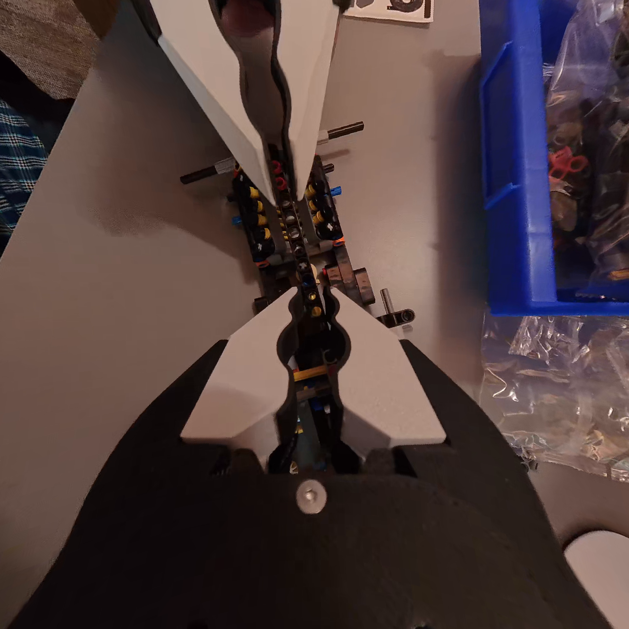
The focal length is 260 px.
Which has the larger distance to the camera, the surface at (583, 426) or the blue bin at (514, 170)?
the surface at (583, 426)
Which has the larger distance to the camera, the surface at (48, 342) or the surface at (569, 50)?
the surface at (48, 342)
Which has the larger distance to the camera, the surface at (113, 327) or the lego model at (296, 238)?
the surface at (113, 327)
Find the distance between the surface at (517, 400) and the camera.
0.164 m
So how far away from us is the surface at (564, 84) in this picture?
0.140 m
Tell me if the surface at (350, 271) is nearer to the camera than 0.1 m. True or false?
false
